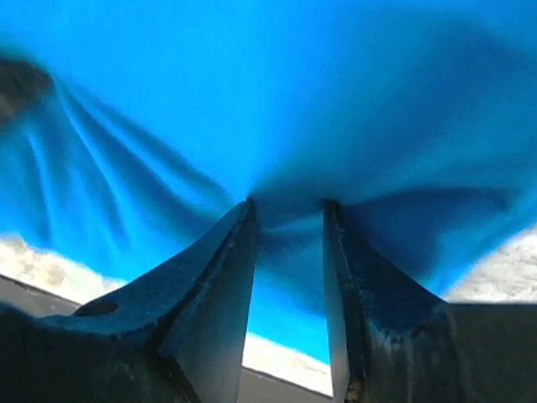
- Exercise: find the lateral displacement from the fingertips to the blue cloth at (x=419, y=32).
- right: 25 mm
- Can you tell how far the blue cloth at (x=419, y=32) is from the camera?
- 91 mm
